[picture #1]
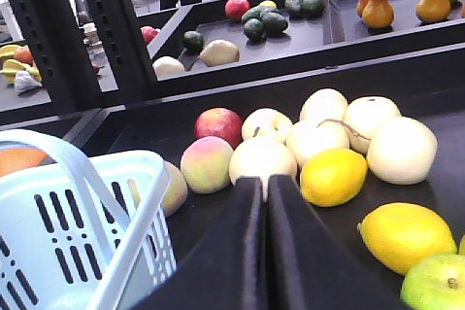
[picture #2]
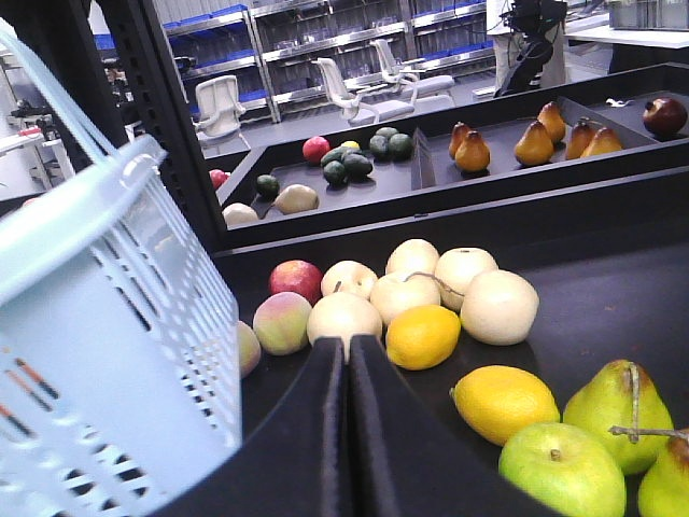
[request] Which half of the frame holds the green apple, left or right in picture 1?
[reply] Right
